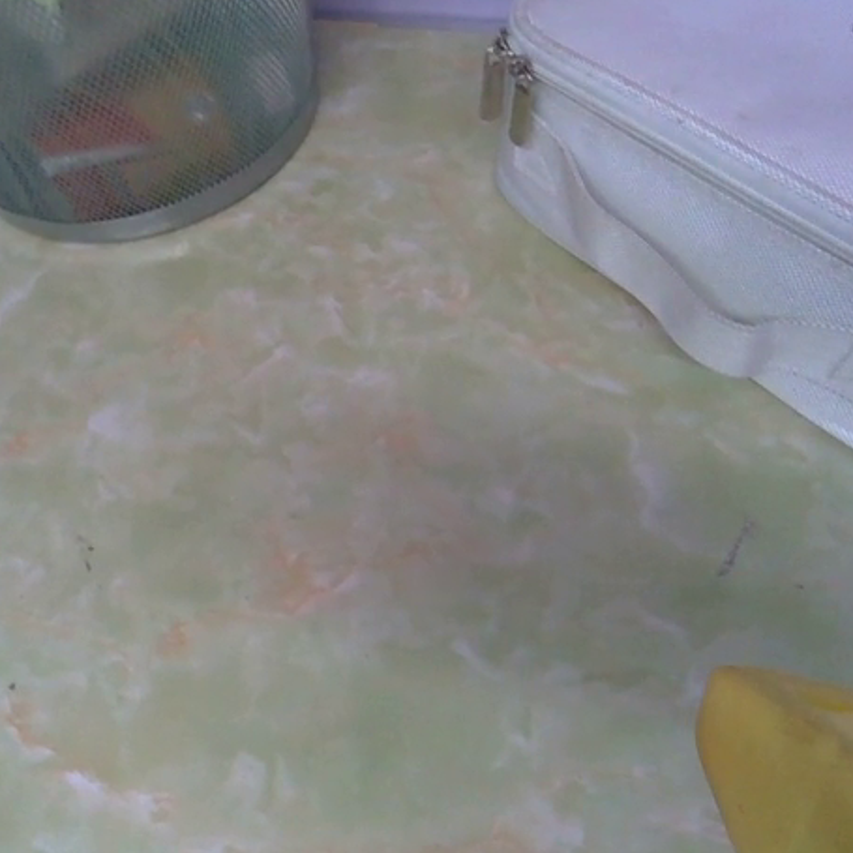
Do we move right or left to line up with the white case near x=726, y=182? Reply in plain English.
Right for the white case near x=726, y=182.

What's the forward offset of the white case near x=726, y=182 from the fingertips along the tool axis in centimetres? Round it. Reply in plain English.
Approximately 19 cm.

